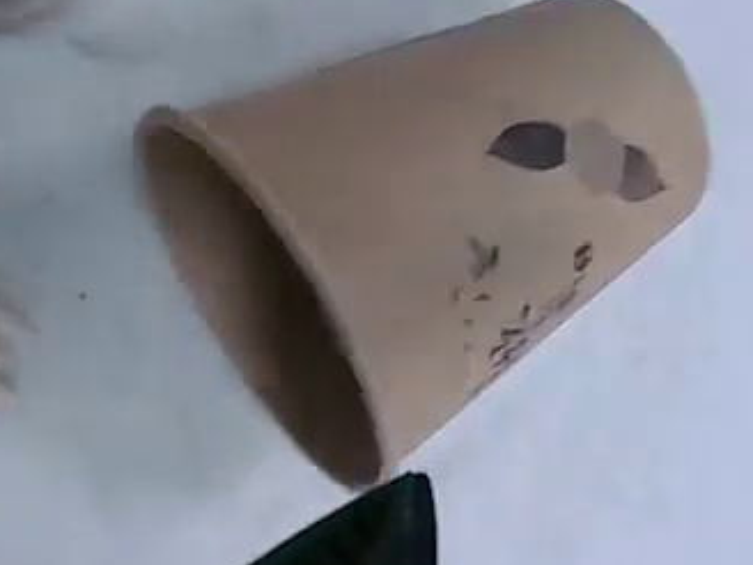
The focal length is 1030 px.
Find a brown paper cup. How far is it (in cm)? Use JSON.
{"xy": [389, 219], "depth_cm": 14.5}
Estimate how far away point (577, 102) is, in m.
0.170
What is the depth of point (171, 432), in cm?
20.6
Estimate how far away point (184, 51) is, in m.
0.206
